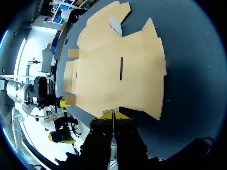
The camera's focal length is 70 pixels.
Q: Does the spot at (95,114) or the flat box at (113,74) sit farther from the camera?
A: spot at (95,114)
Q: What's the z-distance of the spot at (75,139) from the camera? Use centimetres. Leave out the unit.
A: 232.0
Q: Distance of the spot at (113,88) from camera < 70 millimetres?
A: no
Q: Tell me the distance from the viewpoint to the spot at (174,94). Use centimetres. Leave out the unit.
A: 7.7
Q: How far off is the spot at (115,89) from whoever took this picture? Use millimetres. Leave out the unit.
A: 138
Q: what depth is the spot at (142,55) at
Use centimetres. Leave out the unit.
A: 10.7
